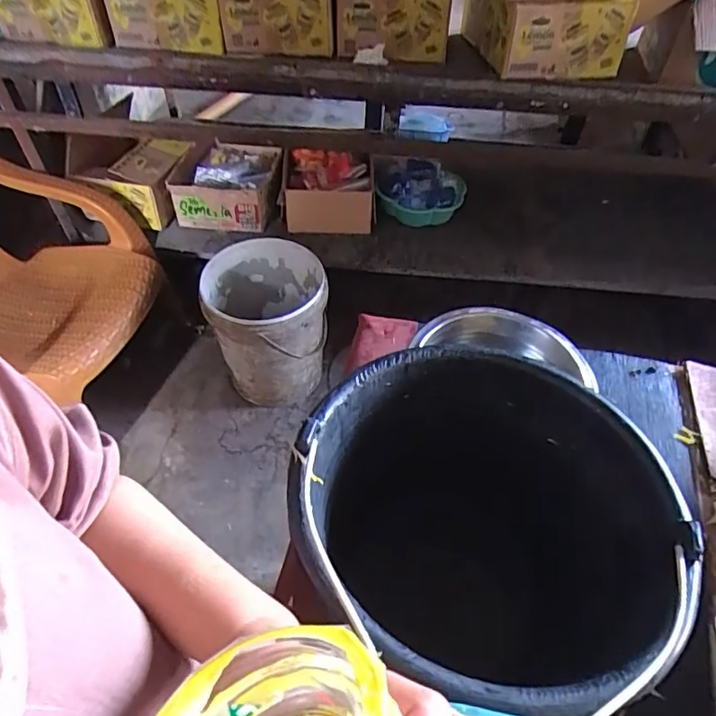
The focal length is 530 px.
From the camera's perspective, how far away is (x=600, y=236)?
58.91 inches

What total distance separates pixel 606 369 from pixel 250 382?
90.5cm

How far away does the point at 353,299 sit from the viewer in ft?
6.245

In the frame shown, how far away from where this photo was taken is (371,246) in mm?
1467

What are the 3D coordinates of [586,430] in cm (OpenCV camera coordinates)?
(19.3, 6.1, 45.1)

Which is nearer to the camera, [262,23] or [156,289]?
[262,23]

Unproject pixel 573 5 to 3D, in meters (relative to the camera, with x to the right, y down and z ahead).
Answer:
(0.427, -0.699, 1.061)

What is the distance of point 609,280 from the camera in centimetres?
145.3

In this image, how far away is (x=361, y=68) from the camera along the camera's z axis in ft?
3.569

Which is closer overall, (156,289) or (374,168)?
(156,289)

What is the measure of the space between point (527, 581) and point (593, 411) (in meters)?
0.197

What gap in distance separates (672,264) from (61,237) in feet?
5.435

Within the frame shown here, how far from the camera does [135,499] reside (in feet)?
1.119

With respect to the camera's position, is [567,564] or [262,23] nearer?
[567,564]

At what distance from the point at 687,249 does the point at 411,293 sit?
0.786m

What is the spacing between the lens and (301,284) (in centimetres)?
143.9

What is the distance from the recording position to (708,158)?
123.4cm

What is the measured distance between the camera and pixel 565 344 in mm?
673

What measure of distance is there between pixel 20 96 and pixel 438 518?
4.554 feet

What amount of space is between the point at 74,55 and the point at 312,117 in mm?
1421

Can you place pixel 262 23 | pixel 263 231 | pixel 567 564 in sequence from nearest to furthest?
pixel 567 564 < pixel 262 23 < pixel 263 231

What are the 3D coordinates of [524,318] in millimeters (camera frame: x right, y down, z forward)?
(215, -50, 690)

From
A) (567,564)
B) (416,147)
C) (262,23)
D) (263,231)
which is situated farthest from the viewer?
(263,231)
